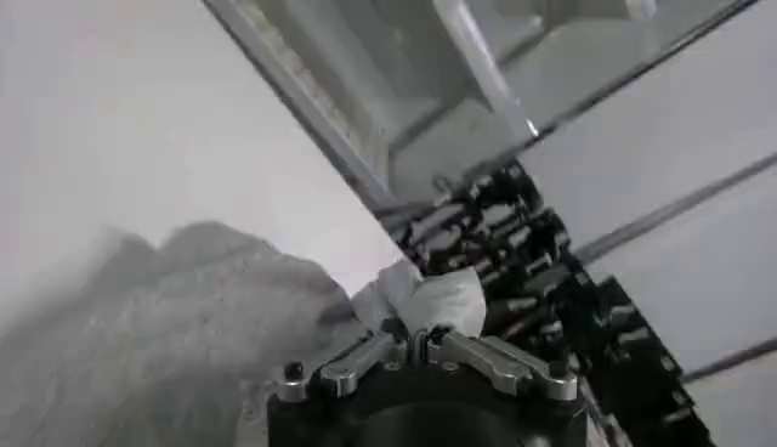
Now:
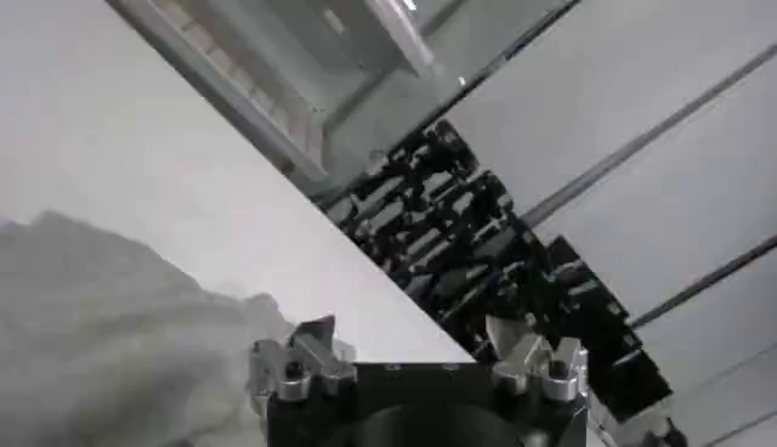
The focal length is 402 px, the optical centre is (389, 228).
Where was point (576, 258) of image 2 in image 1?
[628, 302]
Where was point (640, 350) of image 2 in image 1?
[690, 409]
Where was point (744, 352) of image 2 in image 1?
out of view
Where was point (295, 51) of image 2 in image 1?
[371, 74]
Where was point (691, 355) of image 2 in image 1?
[748, 422]
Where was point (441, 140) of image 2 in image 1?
[505, 173]
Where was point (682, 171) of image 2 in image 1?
[758, 224]
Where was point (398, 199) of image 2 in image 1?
[456, 227]
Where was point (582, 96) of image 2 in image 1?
[653, 137]
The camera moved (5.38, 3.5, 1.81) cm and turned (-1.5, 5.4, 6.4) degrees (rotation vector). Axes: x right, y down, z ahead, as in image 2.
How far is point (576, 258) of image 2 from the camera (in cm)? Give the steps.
Same point in image 1: (628, 302)
Lens distortion: small
Without the rotation = (628, 302) rotated by (1.5, -5.4, -6.4) degrees = (584, 264)
Disparity in x = 584 - 576 = 8 px, too small to triangulate
Depth: about 195.7 cm
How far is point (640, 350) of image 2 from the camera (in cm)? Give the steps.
Same point in image 1: (690, 409)
Lens distortion: small
Without the rotation = (690, 409) rotated by (1.5, -5.4, -6.4) degrees = (648, 356)
Disparity in x = 648 - 640 = 8 px, too small to triangulate
Depth: about 179.5 cm
